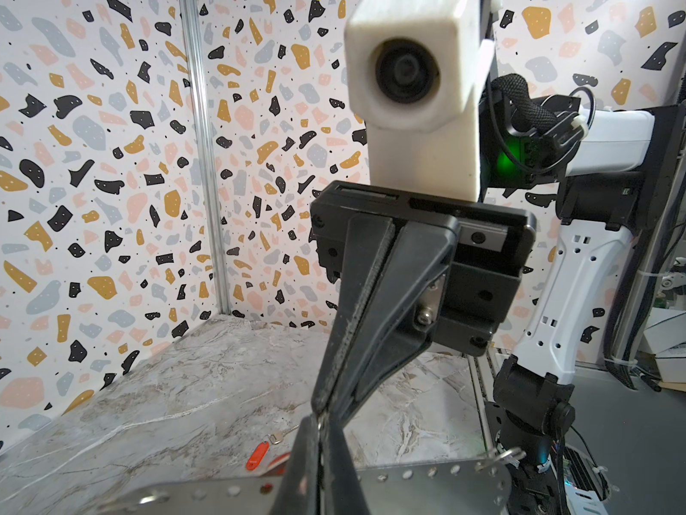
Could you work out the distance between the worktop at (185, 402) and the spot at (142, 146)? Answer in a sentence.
I get 21.3in.
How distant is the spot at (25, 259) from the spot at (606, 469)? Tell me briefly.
38.4in
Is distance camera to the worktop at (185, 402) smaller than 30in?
Yes
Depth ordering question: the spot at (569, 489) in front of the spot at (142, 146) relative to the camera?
Yes
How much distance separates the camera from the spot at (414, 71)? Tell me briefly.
3.4in from the camera.
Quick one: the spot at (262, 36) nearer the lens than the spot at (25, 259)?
No
